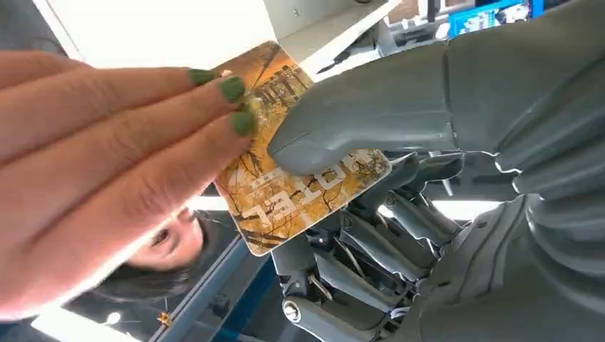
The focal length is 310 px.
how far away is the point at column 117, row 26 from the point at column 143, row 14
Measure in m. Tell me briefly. Around 0.028 m.
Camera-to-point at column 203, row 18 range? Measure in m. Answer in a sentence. The camera is 0.196 m from the point at column 203, row 18.
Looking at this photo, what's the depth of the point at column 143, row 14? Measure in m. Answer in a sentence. The depth is 0.210 m.
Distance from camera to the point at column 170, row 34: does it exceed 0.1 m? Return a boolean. true
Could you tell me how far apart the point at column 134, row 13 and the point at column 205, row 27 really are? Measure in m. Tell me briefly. 0.058 m
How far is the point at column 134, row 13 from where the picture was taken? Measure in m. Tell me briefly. Estimated at 0.212 m.
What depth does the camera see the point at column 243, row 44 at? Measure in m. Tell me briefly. Somewhere near 0.196 m.
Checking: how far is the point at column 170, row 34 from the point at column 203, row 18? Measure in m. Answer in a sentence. They're about 0.030 m apart.
